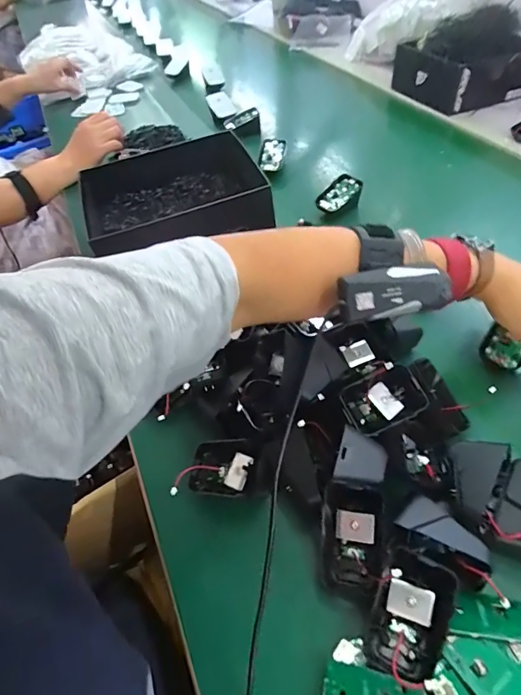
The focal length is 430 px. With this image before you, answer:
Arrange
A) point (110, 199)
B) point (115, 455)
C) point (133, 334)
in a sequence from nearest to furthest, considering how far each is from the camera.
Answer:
point (133, 334) < point (115, 455) < point (110, 199)

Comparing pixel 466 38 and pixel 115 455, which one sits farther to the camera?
pixel 466 38

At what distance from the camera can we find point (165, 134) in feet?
2.697

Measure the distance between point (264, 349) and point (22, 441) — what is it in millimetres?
253

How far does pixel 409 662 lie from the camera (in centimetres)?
29.5

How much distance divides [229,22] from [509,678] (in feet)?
6.116

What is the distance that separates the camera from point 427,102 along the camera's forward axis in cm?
84.6

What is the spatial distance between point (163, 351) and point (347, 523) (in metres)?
0.202

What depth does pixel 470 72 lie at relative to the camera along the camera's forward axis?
0.743m

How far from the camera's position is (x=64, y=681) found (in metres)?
0.183

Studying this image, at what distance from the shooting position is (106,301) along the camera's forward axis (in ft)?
0.708

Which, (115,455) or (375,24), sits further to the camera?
(375,24)

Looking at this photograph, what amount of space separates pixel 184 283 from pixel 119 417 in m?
0.081

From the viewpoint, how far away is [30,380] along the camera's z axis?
7.06 inches

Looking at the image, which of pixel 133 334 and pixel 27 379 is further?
pixel 133 334

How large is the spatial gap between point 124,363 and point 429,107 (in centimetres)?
90.4

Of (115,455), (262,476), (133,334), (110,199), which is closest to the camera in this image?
(133,334)

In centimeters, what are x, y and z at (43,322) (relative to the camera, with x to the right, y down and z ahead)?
(-9.1, -1.1, 18.3)

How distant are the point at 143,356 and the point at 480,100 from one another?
2.921 ft

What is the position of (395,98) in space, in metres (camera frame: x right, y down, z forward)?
(0.300, -0.551, 0.903)

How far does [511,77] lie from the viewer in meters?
0.783

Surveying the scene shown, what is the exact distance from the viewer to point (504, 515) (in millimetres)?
314

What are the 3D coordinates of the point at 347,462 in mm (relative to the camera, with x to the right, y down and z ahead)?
(64, 82, 324)
